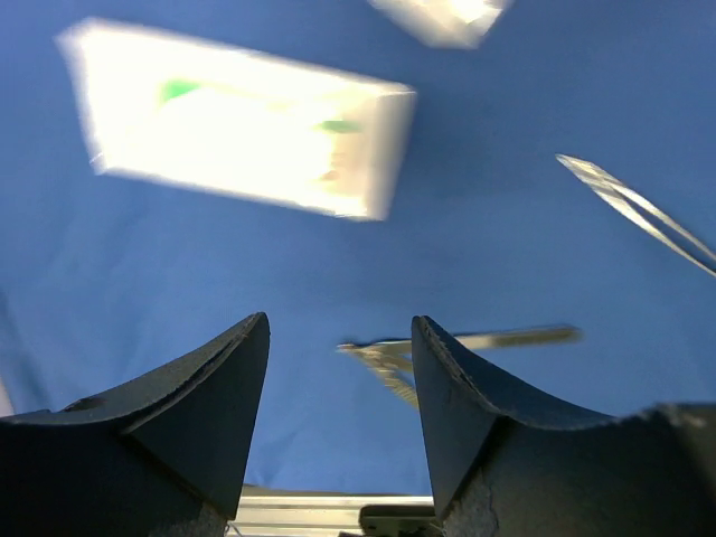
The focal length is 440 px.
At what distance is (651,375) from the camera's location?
22.9 cm

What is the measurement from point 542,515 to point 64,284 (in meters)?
0.276

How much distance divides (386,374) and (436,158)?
0.128 m

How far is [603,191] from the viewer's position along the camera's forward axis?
0.599 ft

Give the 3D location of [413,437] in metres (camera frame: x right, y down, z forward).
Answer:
(0.037, 0.105, 0.282)

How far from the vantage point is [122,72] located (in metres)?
0.180

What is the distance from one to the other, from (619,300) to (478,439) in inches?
6.88

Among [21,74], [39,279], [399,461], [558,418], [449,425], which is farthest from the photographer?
[399,461]

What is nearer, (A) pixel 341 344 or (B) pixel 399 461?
(A) pixel 341 344

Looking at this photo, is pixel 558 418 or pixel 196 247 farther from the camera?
pixel 196 247

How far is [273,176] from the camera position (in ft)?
0.641

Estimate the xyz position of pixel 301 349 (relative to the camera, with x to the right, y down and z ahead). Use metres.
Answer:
(-0.031, 0.044, 0.254)

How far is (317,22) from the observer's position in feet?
0.534

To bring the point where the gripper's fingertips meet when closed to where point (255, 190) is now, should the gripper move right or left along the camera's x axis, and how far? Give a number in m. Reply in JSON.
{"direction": "left", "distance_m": 0.041}

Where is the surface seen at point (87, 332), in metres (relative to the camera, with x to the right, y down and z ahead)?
(-0.166, 0.037, 0.270)

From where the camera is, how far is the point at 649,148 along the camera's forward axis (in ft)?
0.563

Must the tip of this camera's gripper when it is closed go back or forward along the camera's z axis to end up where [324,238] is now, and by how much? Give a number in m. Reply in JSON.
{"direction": "forward", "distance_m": 0.063}

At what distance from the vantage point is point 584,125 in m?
0.170

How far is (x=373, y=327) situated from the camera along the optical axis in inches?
9.36

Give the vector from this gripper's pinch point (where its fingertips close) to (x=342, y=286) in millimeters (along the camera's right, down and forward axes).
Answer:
(-2, -10, 77)

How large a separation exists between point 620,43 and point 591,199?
0.059 metres

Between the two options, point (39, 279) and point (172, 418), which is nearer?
point (172, 418)

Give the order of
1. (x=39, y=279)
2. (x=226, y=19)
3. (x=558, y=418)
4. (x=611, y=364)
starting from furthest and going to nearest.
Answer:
1. (x=39, y=279)
2. (x=611, y=364)
3. (x=226, y=19)
4. (x=558, y=418)

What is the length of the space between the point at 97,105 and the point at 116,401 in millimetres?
165

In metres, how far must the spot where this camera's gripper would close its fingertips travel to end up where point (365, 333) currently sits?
0.094

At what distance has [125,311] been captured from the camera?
256 mm

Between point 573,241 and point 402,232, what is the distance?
77 millimetres
